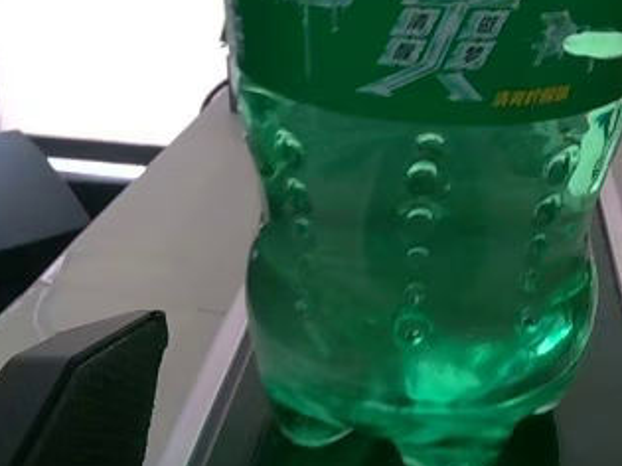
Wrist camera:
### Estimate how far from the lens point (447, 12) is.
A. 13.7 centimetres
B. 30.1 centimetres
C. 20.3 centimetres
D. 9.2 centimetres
D

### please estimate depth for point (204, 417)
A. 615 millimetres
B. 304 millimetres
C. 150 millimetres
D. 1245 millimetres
C

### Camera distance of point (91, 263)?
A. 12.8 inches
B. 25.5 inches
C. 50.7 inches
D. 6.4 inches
A

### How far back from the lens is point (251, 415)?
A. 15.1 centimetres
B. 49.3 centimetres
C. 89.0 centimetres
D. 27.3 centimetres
A

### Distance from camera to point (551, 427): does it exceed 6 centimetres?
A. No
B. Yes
B

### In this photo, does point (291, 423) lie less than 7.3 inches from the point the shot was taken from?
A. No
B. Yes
B

